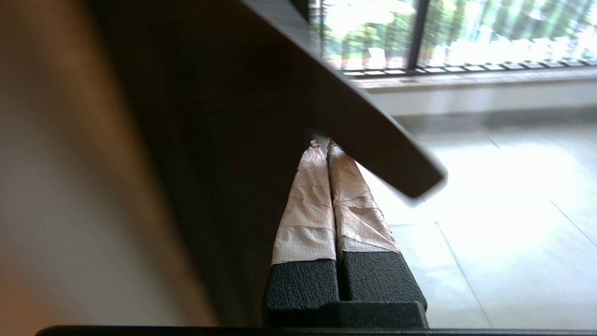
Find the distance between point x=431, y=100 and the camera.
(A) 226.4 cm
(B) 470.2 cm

(A) 226.4 cm

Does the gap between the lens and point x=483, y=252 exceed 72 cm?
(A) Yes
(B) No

(A) Yes

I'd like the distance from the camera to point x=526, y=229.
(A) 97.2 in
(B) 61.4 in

(B) 61.4 in

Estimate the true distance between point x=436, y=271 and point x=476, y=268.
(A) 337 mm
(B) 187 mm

(B) 187 mm

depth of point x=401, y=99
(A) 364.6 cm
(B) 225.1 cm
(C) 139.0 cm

(B) 225.1 cm

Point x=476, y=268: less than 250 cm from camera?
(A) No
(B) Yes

(B) Yes

